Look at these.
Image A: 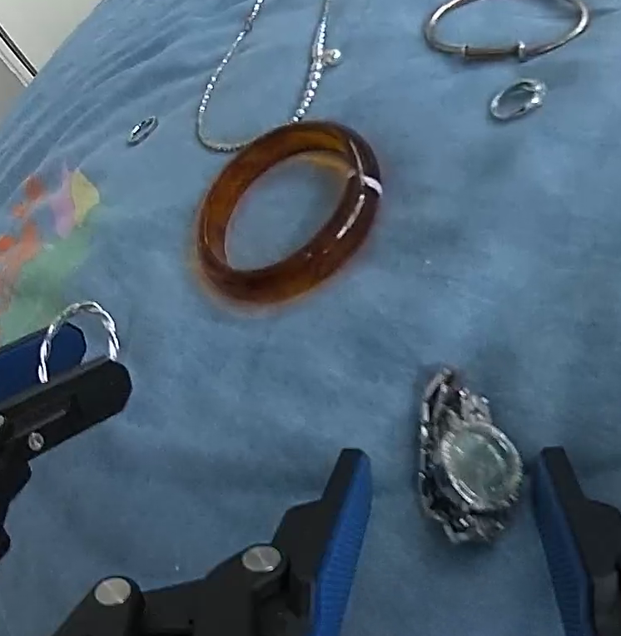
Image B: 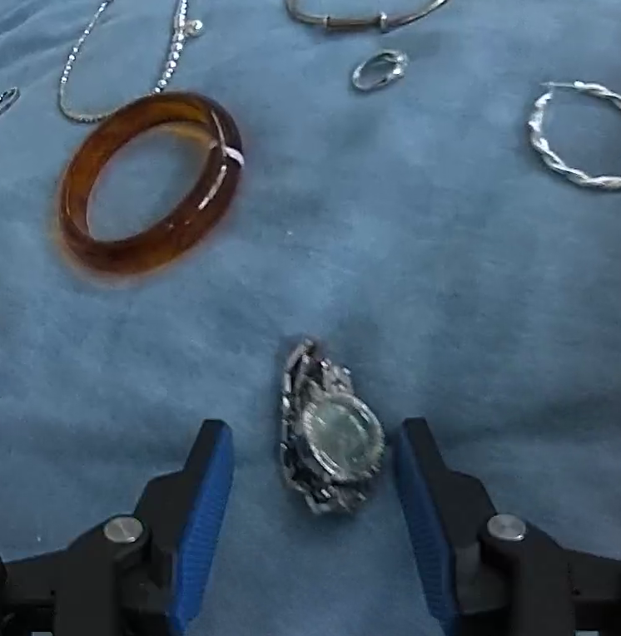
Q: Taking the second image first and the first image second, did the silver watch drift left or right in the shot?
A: Right
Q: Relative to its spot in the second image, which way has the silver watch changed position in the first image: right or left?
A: Right
